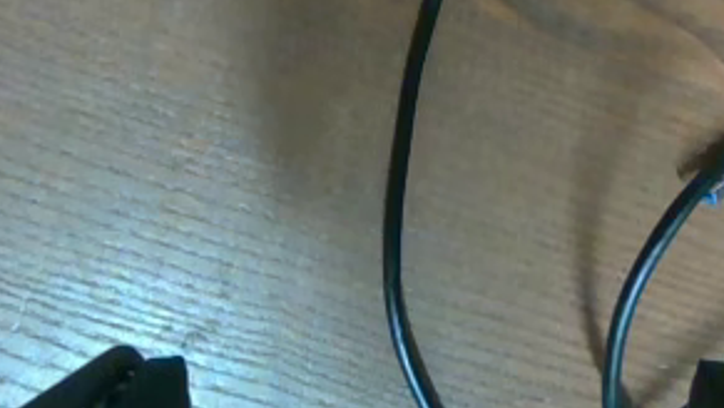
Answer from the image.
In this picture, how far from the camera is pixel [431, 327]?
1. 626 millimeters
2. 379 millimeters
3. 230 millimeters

3

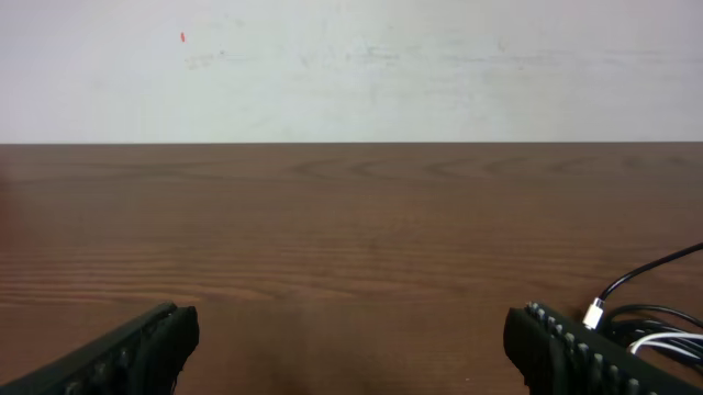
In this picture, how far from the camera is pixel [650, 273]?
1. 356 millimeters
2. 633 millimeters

1

